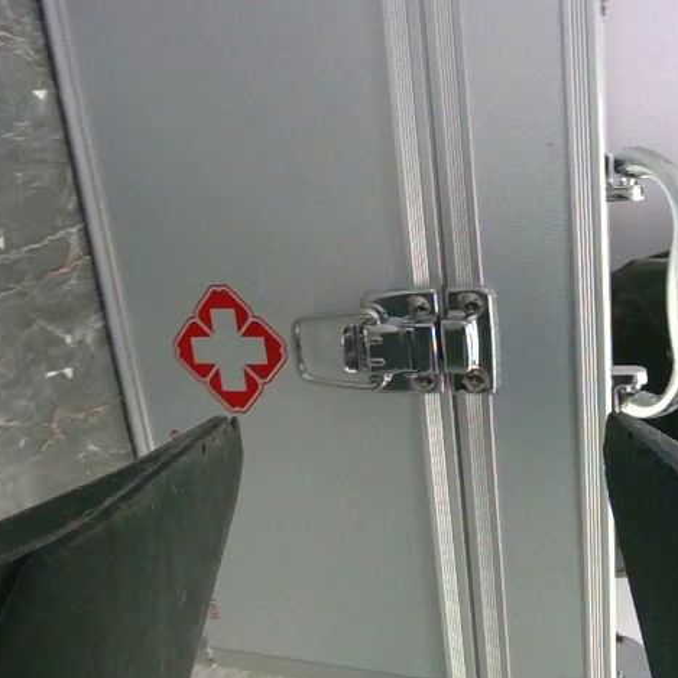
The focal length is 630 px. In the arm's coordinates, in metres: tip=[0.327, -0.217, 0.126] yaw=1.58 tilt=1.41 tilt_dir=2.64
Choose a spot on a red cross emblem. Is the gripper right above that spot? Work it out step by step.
Red cross emblem: at (227, 346)
Going straight down, the gripper lands at: (46, 433)
Gap right in the picture ≈ 0.021 m
Gap up in the picture ≈ 0.027 m
Picture right, in the arm's axes = (cos(yaw), sin(yaw)) = (cos(1.58), sin(1.58)) = (-0.009, 1.000)
Picture up, in the arm's axes = (-sin(yaw), cos(yaw)) = (-1.000, -0.009)
Move = gap right × picture right + gap up × picture up = 0.021 × (-0.009, 1.000) + 0.027 × (-1.000, -0.009) = (-0.027, 0.021) m
Goal = tip + move = (0.327, -0.217) + (-0.027, 0.021) = (0.300, -0.196) m
Distance to move = √((-0.027)² + 0.021²) = 0.034 m
Lined up (within 0.02 m)? 0.034 ≥ 0.02, so no
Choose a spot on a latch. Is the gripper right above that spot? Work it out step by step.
Latch: at (415, 340)
Going straight down, the gripper lands at: (46, 433)
Gap right in the picture ≈ 0.018 m
Gap up in the picture ≈ 0.024 m
Picture right, in the arm's axes = (cos(yaw), sin(yaw)) = (cos(1.58), sin(1.58)) = (-0.009, 1.000)
Picture up, in the arm's axes = (-sin(yaw), cos(yaw)) = (-1.000, -0.009)
Move = gap right × picture right + gap up × picture up = 0.018 × (-0.009, 1.000) + 0.024 × (-1.000, -0.009) = (-0.024, 0.018) m
Goal = tip + move = (0.327, -0.217) + (-0.024, 0.018) = (0.303, -0.199) m
Distance to move = √((-0.024)² + 0.018²) = 0.030 m
Lined up (within 0.02 m)? 0.030 ≥ 0.02, so no
